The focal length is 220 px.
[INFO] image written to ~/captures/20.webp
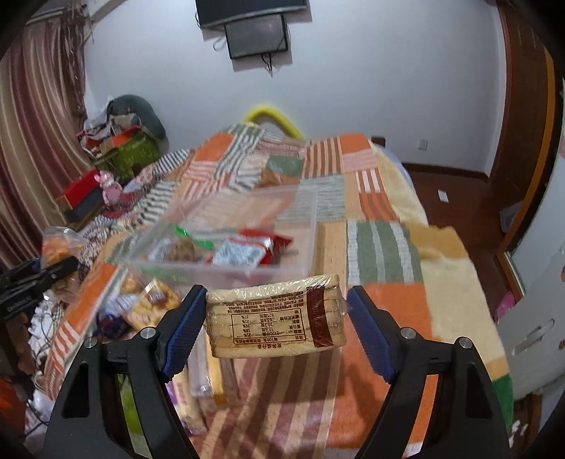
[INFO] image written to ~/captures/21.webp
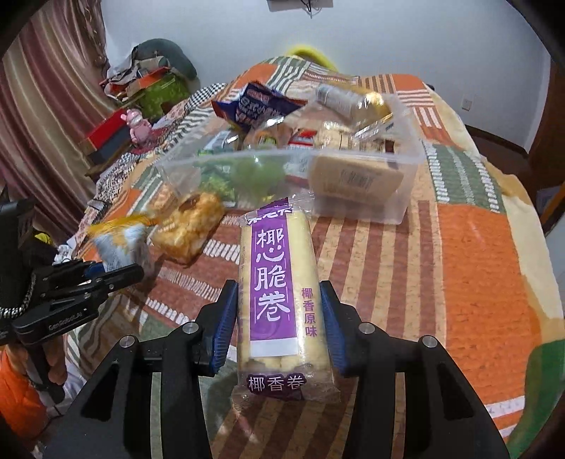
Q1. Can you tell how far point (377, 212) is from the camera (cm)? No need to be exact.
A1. about 17cm

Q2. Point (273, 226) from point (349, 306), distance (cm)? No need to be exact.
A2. about 6cm

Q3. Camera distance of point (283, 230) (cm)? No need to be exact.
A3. about 12cm

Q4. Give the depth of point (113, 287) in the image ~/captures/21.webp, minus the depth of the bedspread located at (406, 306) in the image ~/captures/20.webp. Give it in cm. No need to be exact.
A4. -6cm

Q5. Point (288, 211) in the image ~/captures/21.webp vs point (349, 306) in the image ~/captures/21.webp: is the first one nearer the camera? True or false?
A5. false

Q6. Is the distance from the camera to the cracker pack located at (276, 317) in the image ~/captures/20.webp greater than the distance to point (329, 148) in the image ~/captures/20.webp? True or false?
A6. false

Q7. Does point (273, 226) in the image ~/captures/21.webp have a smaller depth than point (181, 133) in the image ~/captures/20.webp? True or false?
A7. true

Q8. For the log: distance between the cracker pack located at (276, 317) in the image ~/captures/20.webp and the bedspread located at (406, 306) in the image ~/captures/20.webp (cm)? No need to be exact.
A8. about 19cm

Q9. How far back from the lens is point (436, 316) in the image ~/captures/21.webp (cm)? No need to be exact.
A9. about 12cm

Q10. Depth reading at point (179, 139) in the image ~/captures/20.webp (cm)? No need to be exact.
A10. about 162cm

